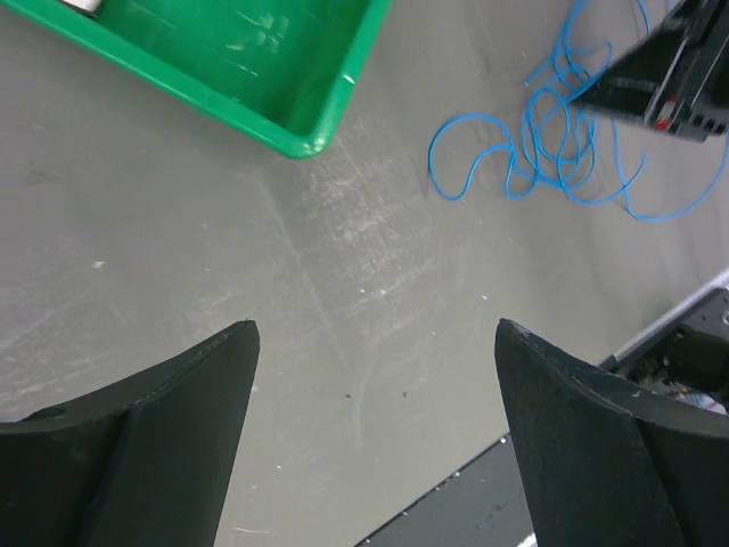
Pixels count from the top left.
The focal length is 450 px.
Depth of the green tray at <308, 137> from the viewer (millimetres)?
233 mm or so.
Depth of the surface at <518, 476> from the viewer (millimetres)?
420 mm or so.
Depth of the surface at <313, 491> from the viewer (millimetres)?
339 mm or so.
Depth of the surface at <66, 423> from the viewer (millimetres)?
66 mm or so.
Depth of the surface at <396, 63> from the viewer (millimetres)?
312 mm or so.
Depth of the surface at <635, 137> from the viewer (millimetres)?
417 mm or so.
